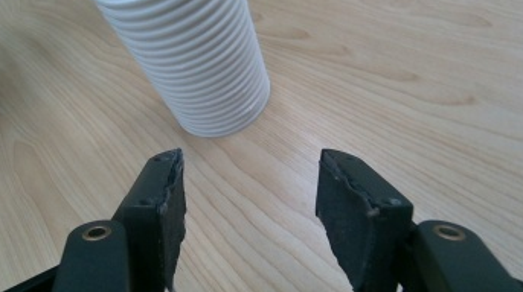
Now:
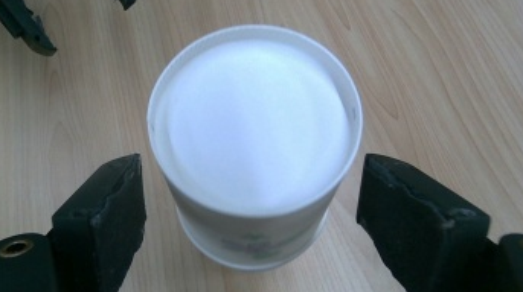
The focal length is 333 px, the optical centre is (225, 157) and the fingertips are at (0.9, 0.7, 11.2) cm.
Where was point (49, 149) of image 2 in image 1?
[14, 165]
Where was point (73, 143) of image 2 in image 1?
[35, 148]
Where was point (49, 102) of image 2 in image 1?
[0, 131]
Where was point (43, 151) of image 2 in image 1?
[10, 172]
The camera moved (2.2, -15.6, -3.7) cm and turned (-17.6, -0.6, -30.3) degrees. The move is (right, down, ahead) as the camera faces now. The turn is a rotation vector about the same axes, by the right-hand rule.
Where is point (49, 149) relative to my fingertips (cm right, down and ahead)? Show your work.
Same point in image 1: (14, 165)
Lens distortion: small
Without the rotation = (14, 165) rotated by (17.6, 0.6, 30.3) degrees = (54, -54)
Shift in y = -54 - 149 = -203 px
Pixels from centre = -54 - 157 = -211 px
Depth = (focal length · move down - pixels from centre · move ahead) / shift = (333 · (-15.6) - (-211) · (-3.7)) / (-203) = (-5194.8 - 780.7) / (-203) = -5975.5 / (-203) = 29.4 cm
Right of the camera = (x - centre x) · depth / focal length = (49 - 225) · 29.4 / 333 = -15.5 cm
Down from the camera = (y - centre y) · depth / focal length = (149 - 157) · 29.4 / 333 = -0.7 cm
Offset = (right, down, depth) - fingertips = (-15.5, -0.7, 29.4) - (0.9, 0.7, 11.2) = (-16.4, -1.4, 18.2) cm
Is that point where the fingertips would close? no
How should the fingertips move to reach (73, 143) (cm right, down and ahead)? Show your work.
Same point in image 1: (35, 148)
Lens distortion: small
Without the rotation = (35, 148) rotated by (17.6, 0.6, 30.3) degrees = (81, -60)
Shift in y = -60 - 143 = -203 px
Pixels from centre = -60 - 157 = -217 px
Depth = (focal length · move down - pixels from centre · move ahead) / shift = (333 · (-15.6) - (-217) · (-3.7)) / (-203) = (-5194.8 - 802.9) / (-203) = -5997.7 / (-203) = 29.5 cm
Right of the camera = (x - centre x) · depth / focal length = (73 - 225) · 29.5 / 333 = -13.5 cm
Down from the camera = (y - centre y) · depth / focal length = (143 - 157) · 29.5 / 333 = -1.2 cm
Offset = (right, down, depth) - fingertips = (-13.5, -1.2, 29.5) - (0.9, 0.7, 11.2) = (-14.4, -1.9, 18.3) cm
Is that point where the fingertips would close? no
